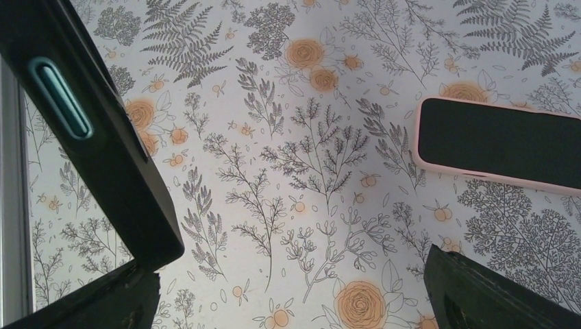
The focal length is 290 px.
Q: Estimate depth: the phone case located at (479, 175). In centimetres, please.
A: 25.6
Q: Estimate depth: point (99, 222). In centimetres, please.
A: 27.8
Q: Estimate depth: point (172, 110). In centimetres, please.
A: 31.4
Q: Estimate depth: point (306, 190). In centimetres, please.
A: 27.3
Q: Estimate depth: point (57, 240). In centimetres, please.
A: 27.5
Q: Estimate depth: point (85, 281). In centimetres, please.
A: 26.0
